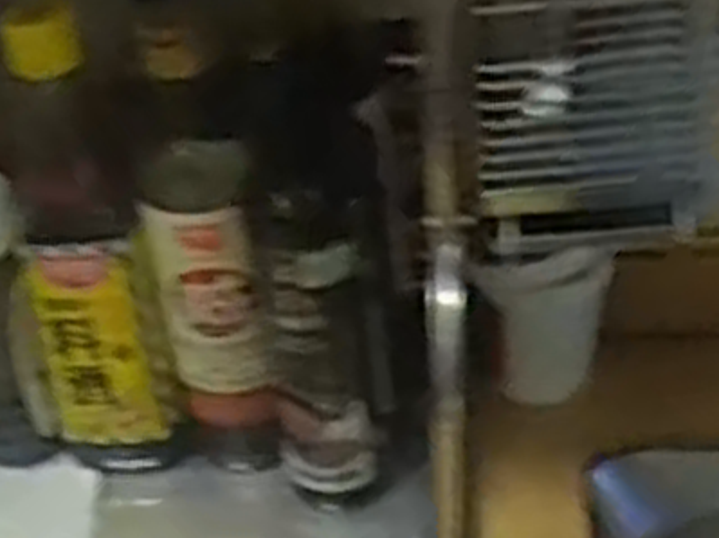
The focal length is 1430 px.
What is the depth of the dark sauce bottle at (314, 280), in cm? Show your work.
Edges: (294, 60), (349, 502)
Actual span ≈ 20.2 cm
Span in pixels = √((349 - 294)² + (502 - 60)²) = 445 px
Depth = focal length × actual span / span in pixels = 1430 × 20.2 / 445 = 64.9 cm
